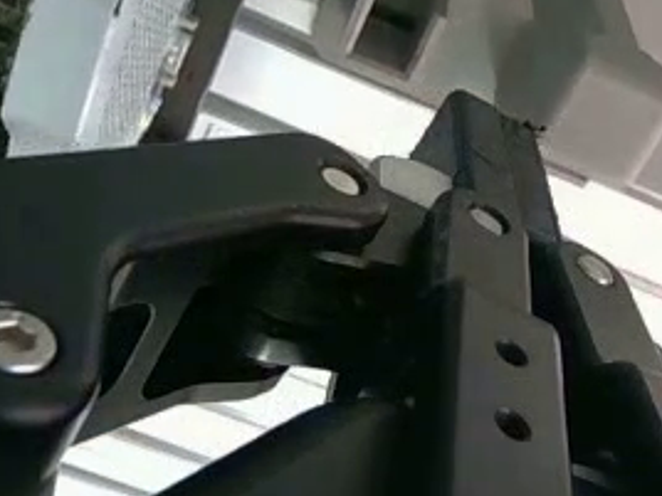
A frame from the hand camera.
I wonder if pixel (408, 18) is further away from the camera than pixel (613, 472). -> Yes.
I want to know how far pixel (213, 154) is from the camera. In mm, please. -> About 107 millimetres.
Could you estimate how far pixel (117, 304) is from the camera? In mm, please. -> About 93 millimetres.
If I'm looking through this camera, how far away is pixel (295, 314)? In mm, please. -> About 111 millimetres.
